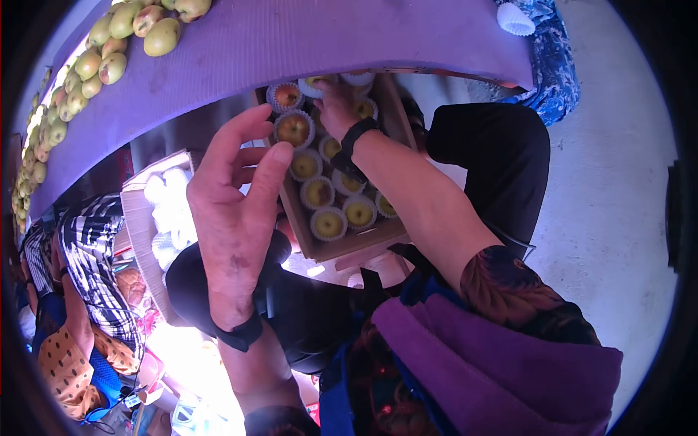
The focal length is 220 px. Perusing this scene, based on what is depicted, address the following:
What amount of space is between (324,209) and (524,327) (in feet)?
1.48

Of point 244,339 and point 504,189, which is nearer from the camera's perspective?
point 244,339

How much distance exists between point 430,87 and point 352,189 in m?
0.50

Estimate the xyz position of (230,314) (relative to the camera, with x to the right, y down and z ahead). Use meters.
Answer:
(-0.091, 0.080, 0.152)

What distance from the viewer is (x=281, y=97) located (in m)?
0.40

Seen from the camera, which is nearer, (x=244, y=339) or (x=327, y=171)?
(x=244, y=339)

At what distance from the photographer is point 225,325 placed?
0.16m

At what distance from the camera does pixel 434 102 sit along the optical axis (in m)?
0.64

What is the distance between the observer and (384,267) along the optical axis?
2.264 feet

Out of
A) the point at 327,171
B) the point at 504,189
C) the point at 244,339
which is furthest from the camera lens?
the point at 327,171

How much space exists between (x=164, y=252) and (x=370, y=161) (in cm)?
59.5

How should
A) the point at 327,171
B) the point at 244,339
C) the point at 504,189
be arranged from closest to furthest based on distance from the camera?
the point at 244,339 < the point at 504,189 < the point at 327,171

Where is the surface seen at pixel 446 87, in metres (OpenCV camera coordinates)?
(0.382, -0.470, 0.655)

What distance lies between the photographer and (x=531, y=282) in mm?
122

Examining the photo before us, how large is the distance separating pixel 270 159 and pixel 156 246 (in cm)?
59.3

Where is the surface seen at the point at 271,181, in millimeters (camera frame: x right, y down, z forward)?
(-47, -23, 142)

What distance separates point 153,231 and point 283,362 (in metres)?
0.54

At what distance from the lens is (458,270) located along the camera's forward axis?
18.0 centimetres

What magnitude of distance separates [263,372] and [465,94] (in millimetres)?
972

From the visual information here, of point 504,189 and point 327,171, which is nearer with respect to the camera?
point 504,189

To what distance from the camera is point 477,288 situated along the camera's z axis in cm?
15.4

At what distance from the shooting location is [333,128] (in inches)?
13.74

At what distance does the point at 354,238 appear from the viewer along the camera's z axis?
53.4 centimetres
